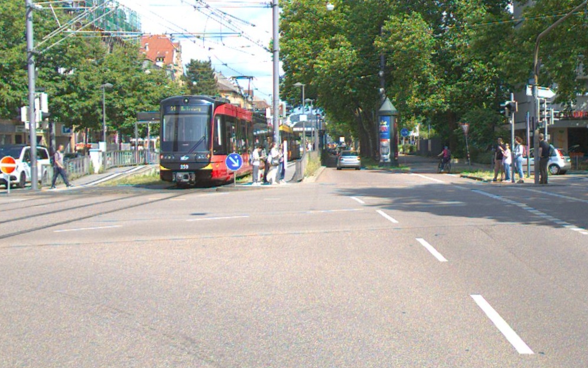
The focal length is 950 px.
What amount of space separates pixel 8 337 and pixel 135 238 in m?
8.51

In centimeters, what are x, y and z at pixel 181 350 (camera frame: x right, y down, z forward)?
(-89, 126, 780)

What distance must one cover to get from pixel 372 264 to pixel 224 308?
392 cm

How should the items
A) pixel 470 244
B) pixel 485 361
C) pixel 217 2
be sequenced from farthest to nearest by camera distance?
pixel 217 2
pixel 470 244
pixel 485 361

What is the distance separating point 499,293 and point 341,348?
3357 millimetres

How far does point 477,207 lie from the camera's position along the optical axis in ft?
75.3

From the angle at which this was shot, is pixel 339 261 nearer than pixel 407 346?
No

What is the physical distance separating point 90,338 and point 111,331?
252 mm

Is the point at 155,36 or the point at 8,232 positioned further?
the point at 155,36

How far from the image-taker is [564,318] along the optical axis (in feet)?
28.9

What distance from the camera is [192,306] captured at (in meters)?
9.84

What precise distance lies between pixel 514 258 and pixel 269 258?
3.57 m

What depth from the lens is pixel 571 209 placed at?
73.2ft

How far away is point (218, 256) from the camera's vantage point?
14223 mm

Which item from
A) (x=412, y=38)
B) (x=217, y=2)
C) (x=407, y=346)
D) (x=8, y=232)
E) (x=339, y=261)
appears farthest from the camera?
(x=412, y=38)

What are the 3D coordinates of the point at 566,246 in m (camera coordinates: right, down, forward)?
(4.38, 0.97, 14.95)

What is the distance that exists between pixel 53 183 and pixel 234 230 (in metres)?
23.5

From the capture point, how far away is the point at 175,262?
13426 millimetres

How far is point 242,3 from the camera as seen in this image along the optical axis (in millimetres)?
38950

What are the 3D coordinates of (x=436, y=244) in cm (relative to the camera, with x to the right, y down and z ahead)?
(232, 95, 1537)

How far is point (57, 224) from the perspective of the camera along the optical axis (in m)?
20.3

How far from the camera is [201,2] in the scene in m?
39.0

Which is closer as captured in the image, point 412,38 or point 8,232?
point 8,232
